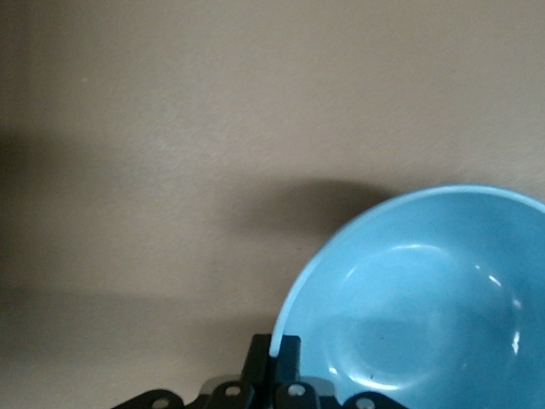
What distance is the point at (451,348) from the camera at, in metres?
Roughly 0.184 m.
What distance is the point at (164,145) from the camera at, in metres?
Roughly 0.197 m.
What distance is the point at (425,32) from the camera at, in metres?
Roughly 0.191 m.
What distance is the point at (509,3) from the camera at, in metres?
Roughly 0.189 m.
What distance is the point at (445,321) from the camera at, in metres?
Roughly 0.184 m.
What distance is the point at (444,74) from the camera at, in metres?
Roughly 0.192 m.
